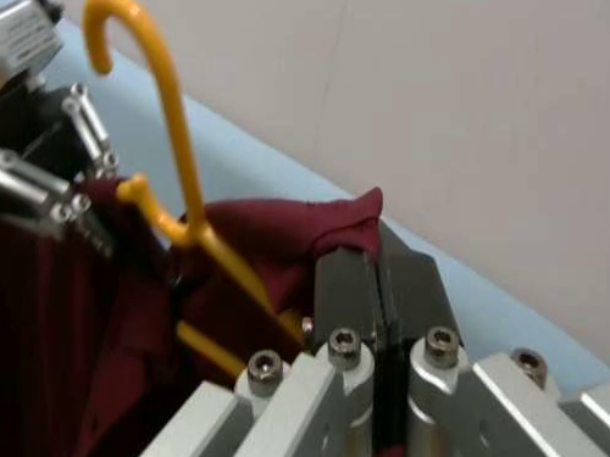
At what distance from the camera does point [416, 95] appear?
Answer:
711 mm
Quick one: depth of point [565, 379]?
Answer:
572 mm
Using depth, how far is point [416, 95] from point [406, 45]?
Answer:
67 mm
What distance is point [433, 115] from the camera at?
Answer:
703 mm
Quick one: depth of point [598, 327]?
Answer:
638 mm
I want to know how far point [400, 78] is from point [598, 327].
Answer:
473 mm
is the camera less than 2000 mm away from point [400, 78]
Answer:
Yes
